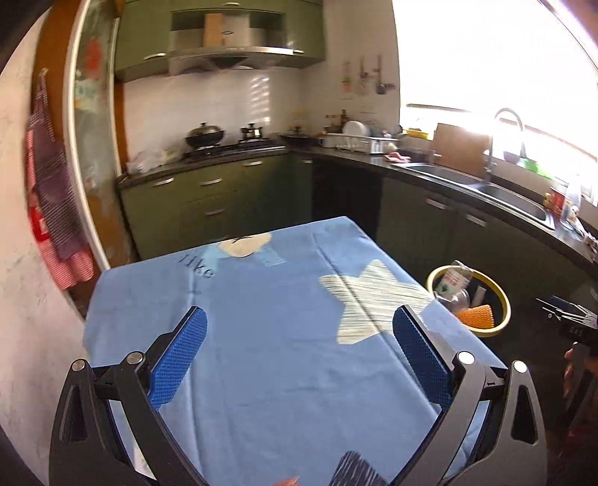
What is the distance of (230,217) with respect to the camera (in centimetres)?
161.0

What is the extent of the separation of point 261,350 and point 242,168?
56.71 inches

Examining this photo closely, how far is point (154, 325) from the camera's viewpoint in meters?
0.304

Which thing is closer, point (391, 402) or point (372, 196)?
point (391, 402)

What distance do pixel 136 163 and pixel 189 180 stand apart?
49.4cm

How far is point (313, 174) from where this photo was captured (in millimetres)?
1461

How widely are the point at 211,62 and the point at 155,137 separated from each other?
2.478ft

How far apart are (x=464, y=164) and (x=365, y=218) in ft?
2.210

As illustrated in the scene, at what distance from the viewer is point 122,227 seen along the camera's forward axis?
1.153 m

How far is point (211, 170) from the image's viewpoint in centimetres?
140.7

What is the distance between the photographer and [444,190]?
28.11 inches

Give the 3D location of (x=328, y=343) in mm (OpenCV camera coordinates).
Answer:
(43, 128, 287)

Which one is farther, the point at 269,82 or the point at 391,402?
the point at 269,82

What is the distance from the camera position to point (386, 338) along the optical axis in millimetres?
283

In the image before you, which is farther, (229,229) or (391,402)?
(229,229)

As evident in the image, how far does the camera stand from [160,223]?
1365 millimetres

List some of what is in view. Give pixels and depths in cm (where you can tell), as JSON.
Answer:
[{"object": "stove", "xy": [224, 144]}, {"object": "blue tablecloth", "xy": [261, 355], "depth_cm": 27.2}, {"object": "sink", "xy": [486, 187], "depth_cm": 76.5}]

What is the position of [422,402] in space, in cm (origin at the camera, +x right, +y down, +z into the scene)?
(14.6, 18.0, 19.2)
